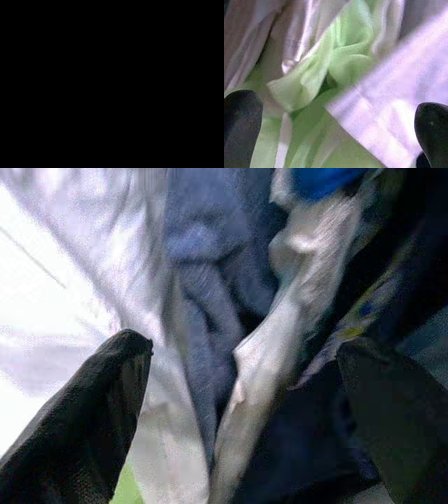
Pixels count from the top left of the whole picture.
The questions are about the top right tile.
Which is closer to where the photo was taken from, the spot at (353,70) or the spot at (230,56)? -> spot at (353,70)
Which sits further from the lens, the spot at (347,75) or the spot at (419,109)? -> spot at (347,75)
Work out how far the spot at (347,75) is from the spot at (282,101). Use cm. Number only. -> 5.9
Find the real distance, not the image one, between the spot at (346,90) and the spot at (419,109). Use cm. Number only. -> 8.5
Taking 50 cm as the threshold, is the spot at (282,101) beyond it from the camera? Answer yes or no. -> No
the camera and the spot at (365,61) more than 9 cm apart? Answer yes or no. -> Yes
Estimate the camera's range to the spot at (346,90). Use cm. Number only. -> 18.3
